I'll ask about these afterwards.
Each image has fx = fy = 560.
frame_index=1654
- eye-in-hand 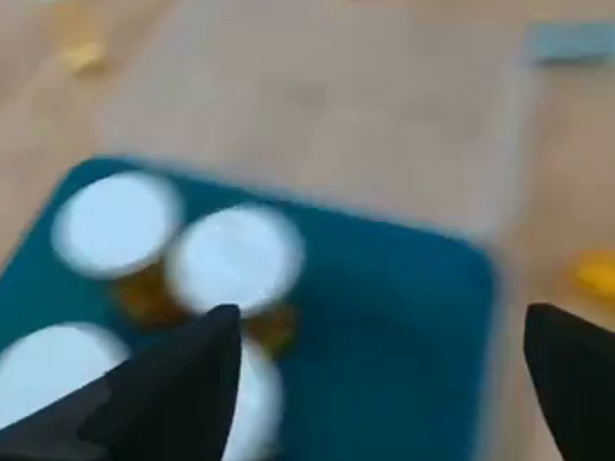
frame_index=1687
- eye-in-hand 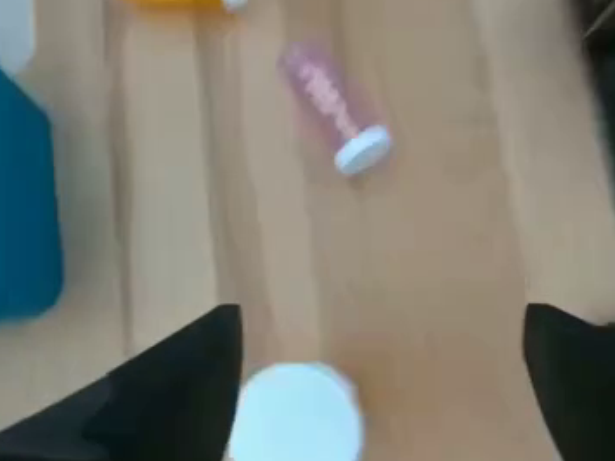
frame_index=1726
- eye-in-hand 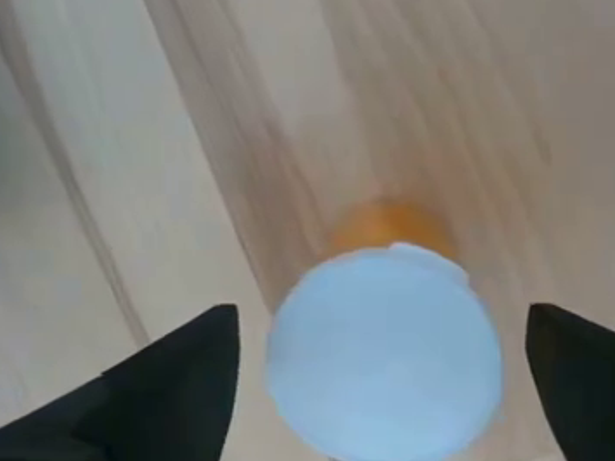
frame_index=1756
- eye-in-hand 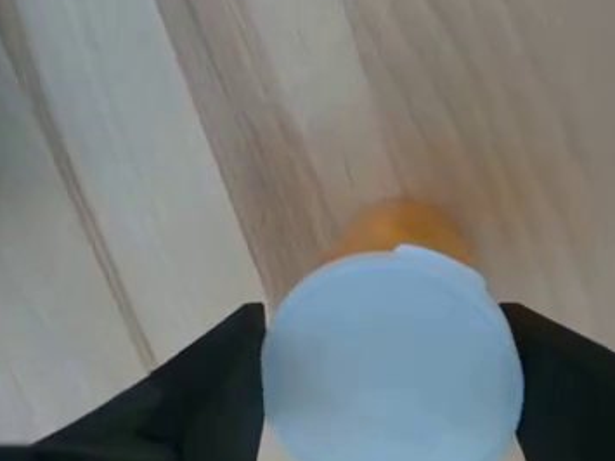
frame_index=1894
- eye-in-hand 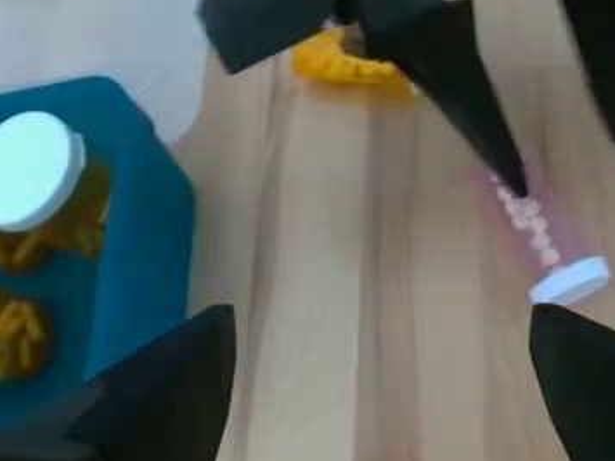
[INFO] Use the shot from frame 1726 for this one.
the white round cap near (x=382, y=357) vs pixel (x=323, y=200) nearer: white round cap near (x=382, y=357)
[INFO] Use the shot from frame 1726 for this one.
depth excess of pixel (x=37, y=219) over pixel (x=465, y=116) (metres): 0.028
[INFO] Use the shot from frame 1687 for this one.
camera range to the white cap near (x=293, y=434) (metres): 0.185
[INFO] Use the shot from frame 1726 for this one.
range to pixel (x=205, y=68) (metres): 0.165
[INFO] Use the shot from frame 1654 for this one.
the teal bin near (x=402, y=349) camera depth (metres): 0.261
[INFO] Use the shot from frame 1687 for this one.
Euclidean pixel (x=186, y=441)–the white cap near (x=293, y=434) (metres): 0.114
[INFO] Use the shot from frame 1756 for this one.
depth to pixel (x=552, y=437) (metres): 0.082
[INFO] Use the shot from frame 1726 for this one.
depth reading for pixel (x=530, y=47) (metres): 0.150
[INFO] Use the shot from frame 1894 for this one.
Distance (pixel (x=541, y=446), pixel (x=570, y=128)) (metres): 0.123
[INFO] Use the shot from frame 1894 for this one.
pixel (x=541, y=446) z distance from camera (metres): 0.187
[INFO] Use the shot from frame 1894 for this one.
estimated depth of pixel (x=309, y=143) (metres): 0.254
